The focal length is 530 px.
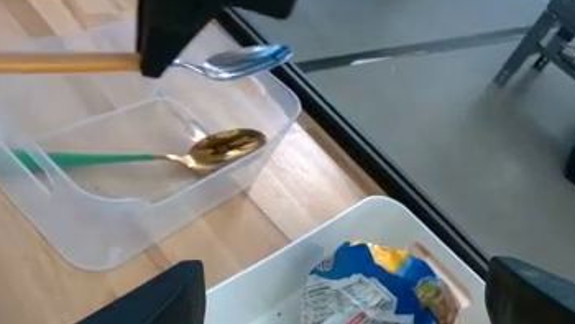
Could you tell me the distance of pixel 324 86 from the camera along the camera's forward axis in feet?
7.560

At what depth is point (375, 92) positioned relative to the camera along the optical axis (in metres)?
2.429

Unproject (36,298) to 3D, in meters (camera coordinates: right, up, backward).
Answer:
(-0.151, -0.082, -0.322)

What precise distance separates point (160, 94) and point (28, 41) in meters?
0.120

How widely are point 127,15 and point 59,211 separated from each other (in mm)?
307

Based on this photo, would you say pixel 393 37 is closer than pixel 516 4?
Yes

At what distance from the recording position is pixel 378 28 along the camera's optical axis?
2918 millimetres

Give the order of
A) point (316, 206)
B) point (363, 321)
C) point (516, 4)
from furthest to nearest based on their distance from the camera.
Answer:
1. point (516, 4)
2. point (316, 206)
3. point (363, 321)

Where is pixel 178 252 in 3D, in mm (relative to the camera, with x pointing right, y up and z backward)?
(-78, -65, -383)

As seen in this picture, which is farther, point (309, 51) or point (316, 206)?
point (309, 51)

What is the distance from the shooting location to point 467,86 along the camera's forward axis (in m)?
2.822

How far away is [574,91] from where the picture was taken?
3276 mm

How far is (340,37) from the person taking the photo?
8.804 ft

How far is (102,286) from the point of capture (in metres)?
0.343

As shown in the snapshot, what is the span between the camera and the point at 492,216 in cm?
207.9

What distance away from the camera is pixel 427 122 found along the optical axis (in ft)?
7.899

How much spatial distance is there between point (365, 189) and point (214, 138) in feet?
0.510

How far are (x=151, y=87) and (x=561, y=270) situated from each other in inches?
77.19

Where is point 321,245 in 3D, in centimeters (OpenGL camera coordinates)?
(2.3, -5.7, -35.8)

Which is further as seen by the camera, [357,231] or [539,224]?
[539,224]

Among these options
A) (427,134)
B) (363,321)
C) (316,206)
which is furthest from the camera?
(427,134)

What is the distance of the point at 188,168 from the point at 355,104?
1913mm

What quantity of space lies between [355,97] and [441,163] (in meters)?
0.463
